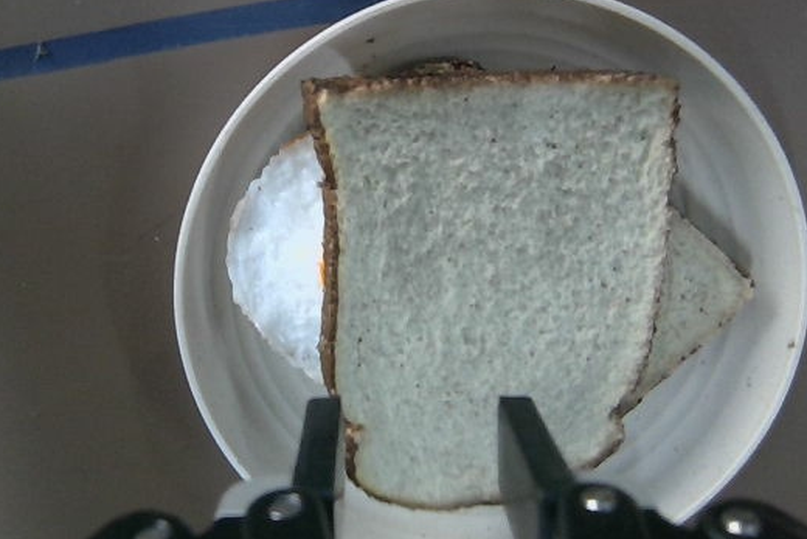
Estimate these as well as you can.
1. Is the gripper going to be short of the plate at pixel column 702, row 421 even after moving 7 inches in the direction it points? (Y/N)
N.
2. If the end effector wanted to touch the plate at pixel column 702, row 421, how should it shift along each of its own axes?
Right 4.0 inches, down 1.2 inches, forward 3.2 inches.
